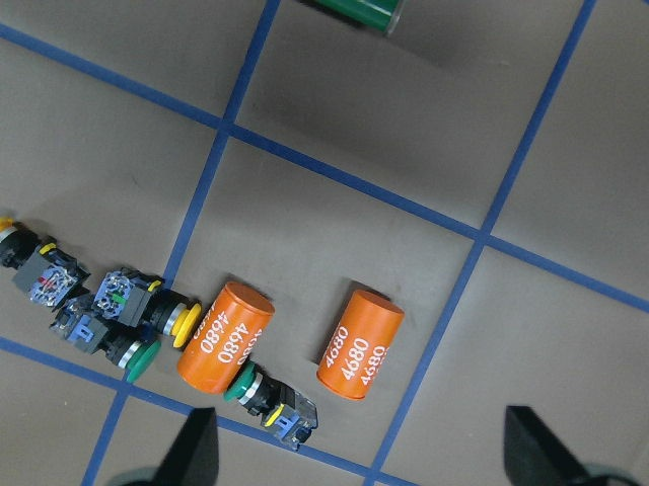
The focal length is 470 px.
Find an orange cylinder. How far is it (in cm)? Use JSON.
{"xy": [235, 321], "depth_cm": 36.1}
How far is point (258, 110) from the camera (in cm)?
38.3
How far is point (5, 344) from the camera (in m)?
0.39
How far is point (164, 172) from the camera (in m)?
0.38
